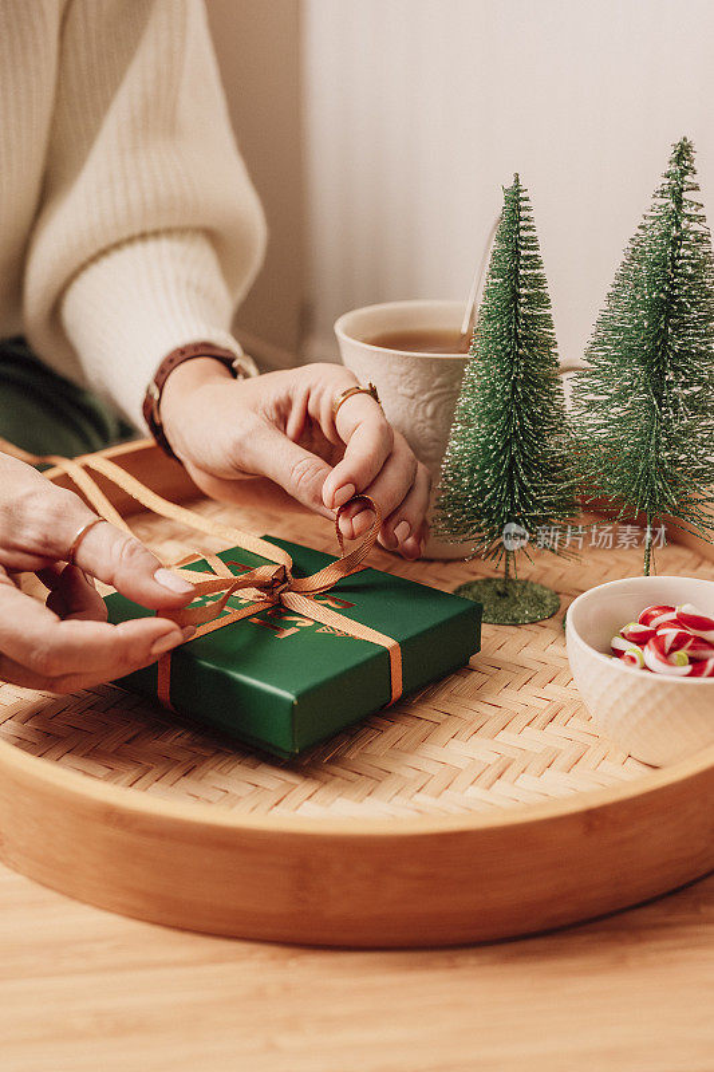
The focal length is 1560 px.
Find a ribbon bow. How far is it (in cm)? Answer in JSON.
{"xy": [280, 594], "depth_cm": 58.4}
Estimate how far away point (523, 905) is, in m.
0.482
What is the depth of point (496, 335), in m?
0.615
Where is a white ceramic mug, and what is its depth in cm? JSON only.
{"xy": [410, 379], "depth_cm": 67.0}
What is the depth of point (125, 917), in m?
0.496
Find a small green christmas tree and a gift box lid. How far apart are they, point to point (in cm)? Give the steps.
Small green christmas tree: at (508, 425), depth: about 62.1 cm
Gift box lid: at (310, 657), depth: about 54.4 cm
Difference in the image plane: about 11.6 cm
Depth difference = 62.1 - 54.4 = 7.7 cm
Distance = sqrt(difference in the image plane^2 + depth difference^2) = sqrt(11.6^2 + 7.7^2) = 13.9 cm
